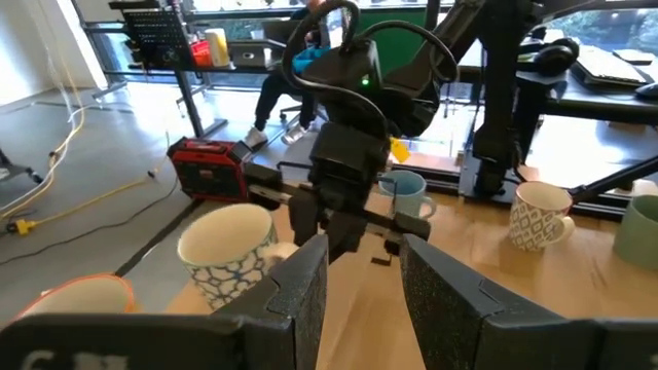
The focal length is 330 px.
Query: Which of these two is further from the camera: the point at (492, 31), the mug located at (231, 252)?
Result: point at (492, 31)
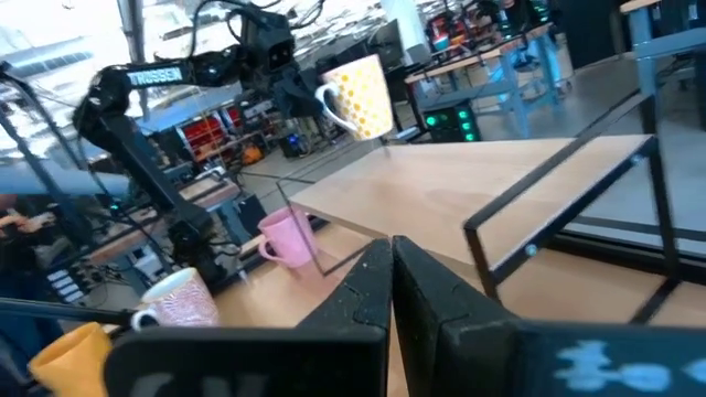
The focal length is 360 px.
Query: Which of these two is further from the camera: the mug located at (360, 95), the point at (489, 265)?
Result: mug located at (360, 95)
